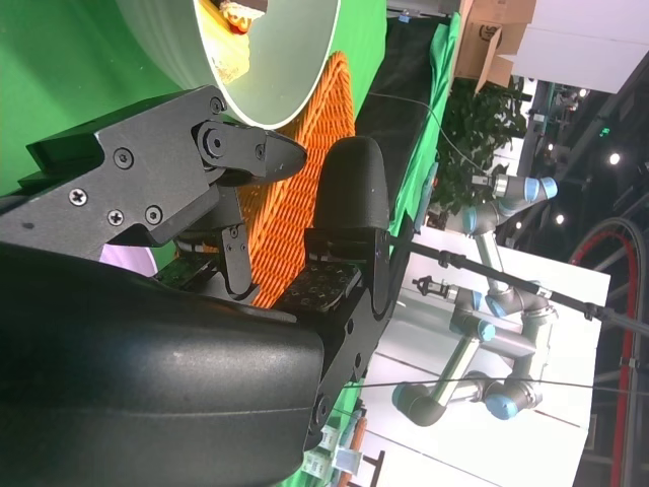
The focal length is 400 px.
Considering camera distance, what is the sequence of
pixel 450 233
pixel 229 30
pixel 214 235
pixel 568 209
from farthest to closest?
pixel 568 209
pixel 450 233
pixel 229 30
pixel 214 235

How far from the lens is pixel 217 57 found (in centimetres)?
28.0

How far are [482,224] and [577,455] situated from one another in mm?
1119

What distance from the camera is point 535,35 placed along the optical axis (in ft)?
7.761

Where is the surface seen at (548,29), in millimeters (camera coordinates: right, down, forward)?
(1302, -1267, 2321)

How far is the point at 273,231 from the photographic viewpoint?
19.31 inches

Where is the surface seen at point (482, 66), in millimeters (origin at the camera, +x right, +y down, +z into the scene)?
(889, -1027, 2280)

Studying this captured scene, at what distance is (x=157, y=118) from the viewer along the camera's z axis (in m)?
0.103

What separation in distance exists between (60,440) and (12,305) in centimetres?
2.2

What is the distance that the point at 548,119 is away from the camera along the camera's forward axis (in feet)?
16.570

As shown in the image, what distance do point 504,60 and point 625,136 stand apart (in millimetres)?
3278

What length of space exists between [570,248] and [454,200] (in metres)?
1.942

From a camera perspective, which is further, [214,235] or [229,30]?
[229,30]

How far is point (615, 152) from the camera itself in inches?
186.01

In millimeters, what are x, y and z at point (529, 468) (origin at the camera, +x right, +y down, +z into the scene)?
(899, 1017, 1750)

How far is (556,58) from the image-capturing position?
2469mm

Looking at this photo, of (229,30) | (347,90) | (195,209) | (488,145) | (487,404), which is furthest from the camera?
(488,145)

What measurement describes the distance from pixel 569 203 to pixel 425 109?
16.472ft

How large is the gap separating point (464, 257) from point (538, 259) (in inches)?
50.35

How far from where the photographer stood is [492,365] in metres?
1.743

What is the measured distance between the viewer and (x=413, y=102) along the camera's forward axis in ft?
3.811

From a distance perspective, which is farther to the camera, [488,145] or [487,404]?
[488,145]

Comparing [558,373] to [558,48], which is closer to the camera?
[558,373]
